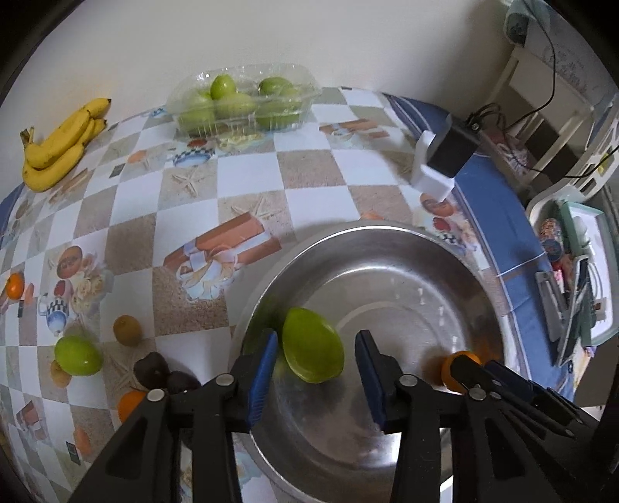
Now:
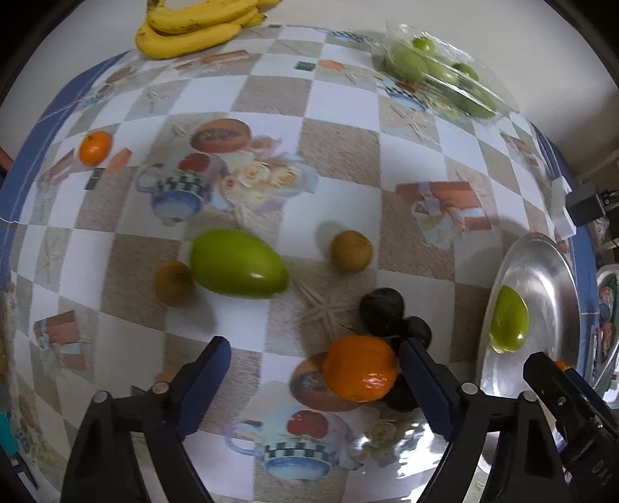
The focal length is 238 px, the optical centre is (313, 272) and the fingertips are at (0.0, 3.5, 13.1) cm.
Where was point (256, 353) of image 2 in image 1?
[106, 410]
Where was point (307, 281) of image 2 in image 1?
[117, 357]
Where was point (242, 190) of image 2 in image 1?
[80, 302]
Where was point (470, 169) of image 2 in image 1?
[254, 195]
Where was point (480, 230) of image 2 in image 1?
[262, 258]
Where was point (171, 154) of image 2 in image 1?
[50, 284]
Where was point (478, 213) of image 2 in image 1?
[260, 240]
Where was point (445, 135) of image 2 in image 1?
[226, 174]
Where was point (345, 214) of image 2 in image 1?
[129, 300]
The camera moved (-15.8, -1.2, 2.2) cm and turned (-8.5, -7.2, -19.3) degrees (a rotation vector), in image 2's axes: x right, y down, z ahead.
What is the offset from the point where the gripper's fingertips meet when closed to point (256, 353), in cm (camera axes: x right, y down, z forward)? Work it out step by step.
In image 1: (106, 410)
Lens distortion: too large to triangulate
Depth: about 13.6 cm
Right of the camera: about -3.5 cm
Down from the camera: about 4.9 cm
Offset = (right, down, depth) - fingertips = (-3.5, 4.9, 13.6) - (0.0, 3.5, 13.1) = (-3.5, 1.4, 0.5) cm
Is that point where the fingertips would close? maybe
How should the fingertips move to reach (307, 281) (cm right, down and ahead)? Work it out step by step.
In image 1: (117, 357)
Lens distortion: too large to triangulate
Depth: about 14.8 cm
Right of the camera = (x - centre x) * depth / focal length = (307 - 313) * 14.8 / 238 = -0.4 cm
Down from the camera = (y - centre y) * depth / focal length = (281 - 272) * 14.8 / 238 = 0.6 cm
Offset = (right, down, depth) - fingertips = (-0.4, 0.6, 14.8) - (0.0, 3.5, 13.1) = (-0.4, -2.9, 1.7) cm
Is that point where the fingertips would close? no
